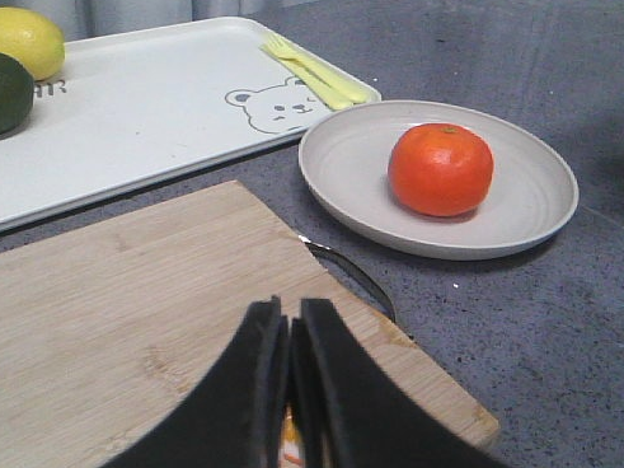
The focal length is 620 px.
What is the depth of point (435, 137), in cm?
42.2
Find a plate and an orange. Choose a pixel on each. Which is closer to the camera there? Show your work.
Plate: pixel (533, 199), depth ≈ 46.4 cm
Orange: pixel (442, 164), depth ≈ 40.9 cm
Depths: 40.9 < 46.4
Closer: orange
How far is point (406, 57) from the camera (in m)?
0.695
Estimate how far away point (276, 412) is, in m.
0.095
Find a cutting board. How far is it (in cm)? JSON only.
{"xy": [36, 357], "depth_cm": 31.0}
